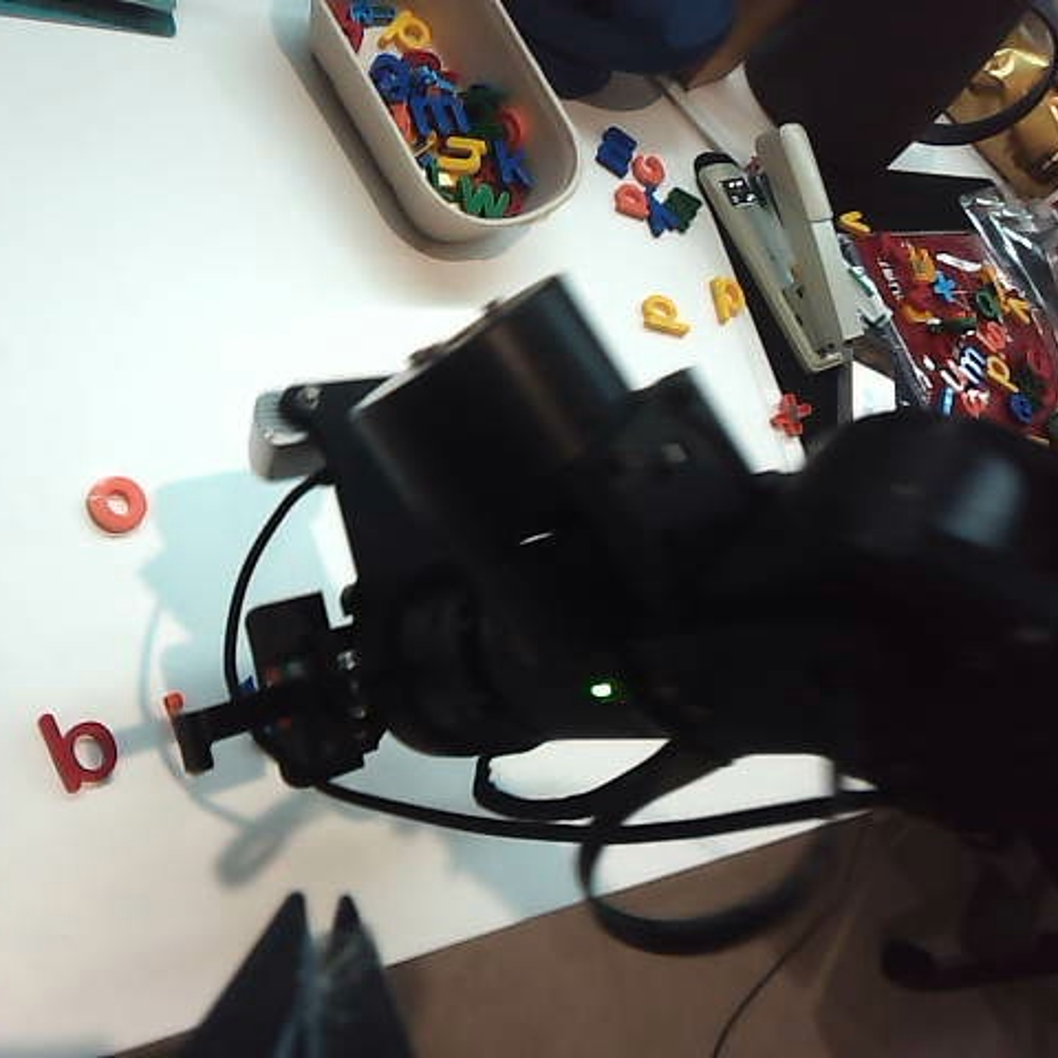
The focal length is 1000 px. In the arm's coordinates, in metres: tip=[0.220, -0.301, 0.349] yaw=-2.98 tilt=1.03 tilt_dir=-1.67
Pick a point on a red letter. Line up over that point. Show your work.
Red letter: pixel (76, 772)
Going straight down, the gripper lands at: (9, 1005)
Offset right in the picture ~ 0.007 m
Offset up in the picture ~ 0.082 m
Picture right, in the arm's axes = (cos(yaw), sin(yaw)) = (cos(-2.98), sin(-2.98)) = (-0.987, -0.161)
Picture up, in the arm's axes = (-sin(yaw), cos(yaw)) = (0.161, -0.987)
Move = offset right * picture right + offset up * picture up = 0.007 * (-0.987, -0.161) + 0.082 * (0.161, -0.987) = (0.006, -0.082) m
New position = tip + move = (0.220, -0.301) + (0.006, -0.082) = (0.226, -0.383) m
Distance to move = sqrt(0.006**2 + (-0.082)**2) = 0.082 m
Lined up already (within 0.02 m)? 0.082 >= 0.02, so no
